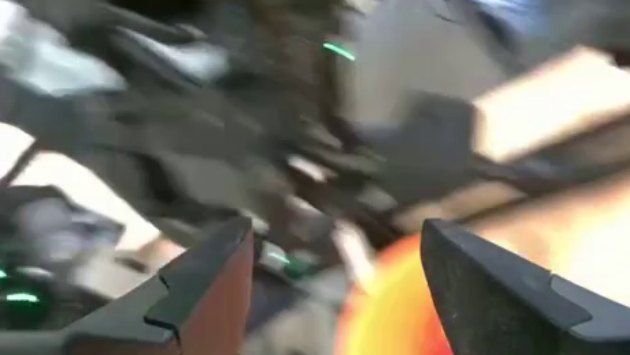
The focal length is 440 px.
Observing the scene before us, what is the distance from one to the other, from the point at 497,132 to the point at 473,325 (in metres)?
0.54

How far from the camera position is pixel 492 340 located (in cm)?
7.7

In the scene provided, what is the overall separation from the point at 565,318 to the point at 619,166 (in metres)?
0.44

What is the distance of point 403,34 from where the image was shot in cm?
187.9

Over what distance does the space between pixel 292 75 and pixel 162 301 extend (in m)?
0.18

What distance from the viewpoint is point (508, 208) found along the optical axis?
490mm

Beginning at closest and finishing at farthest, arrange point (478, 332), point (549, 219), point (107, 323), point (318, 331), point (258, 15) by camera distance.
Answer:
point (107, 323)
point (478, 332)
point (258, 15)
point (549, 219)
point (318, 331)

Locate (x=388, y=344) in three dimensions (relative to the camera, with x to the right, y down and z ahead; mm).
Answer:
(66, 150, 400)

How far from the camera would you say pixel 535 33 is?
153.9 centimetres

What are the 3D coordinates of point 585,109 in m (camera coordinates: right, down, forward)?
(0.303, -0.076, 0.494)

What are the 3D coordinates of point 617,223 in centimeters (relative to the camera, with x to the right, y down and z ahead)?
(27.9, 4.2, 40.9)

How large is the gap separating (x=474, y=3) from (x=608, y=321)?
5.632 feet

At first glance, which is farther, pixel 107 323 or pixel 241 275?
pixel 241 275

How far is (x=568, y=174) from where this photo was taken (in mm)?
428

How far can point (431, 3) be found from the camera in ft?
5.45

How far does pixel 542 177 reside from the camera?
1.402 ft

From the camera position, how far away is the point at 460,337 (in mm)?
88

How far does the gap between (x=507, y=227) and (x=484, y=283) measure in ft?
1.49

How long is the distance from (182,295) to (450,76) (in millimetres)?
1934

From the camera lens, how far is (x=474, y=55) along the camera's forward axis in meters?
1.70

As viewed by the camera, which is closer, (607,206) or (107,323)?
(107,323)

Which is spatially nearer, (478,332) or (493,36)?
(478,332)

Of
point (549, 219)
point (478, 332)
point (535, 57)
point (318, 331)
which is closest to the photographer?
point (478, 332)
